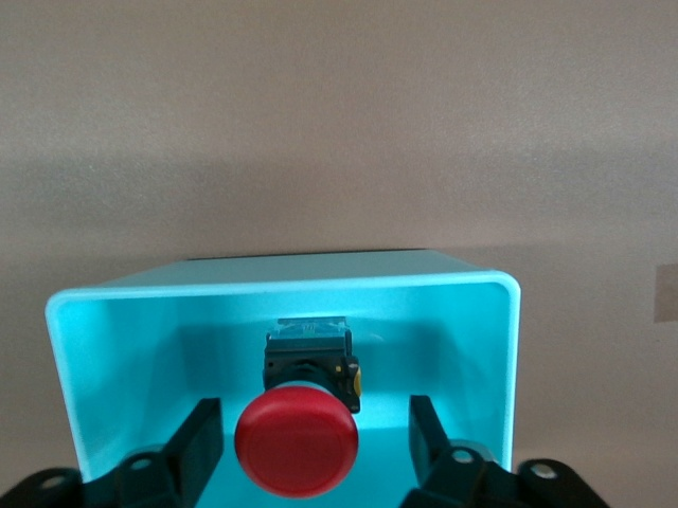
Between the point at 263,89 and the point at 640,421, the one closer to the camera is the point at 263,89.
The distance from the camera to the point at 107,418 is 14.5 centimeters.
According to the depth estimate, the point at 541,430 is 21.3 centimeters from the camera.
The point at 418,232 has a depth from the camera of 19.1 centimeters.
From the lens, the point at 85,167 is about 18.4 centimeters away.
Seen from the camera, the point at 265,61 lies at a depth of 17.5 centimeters.
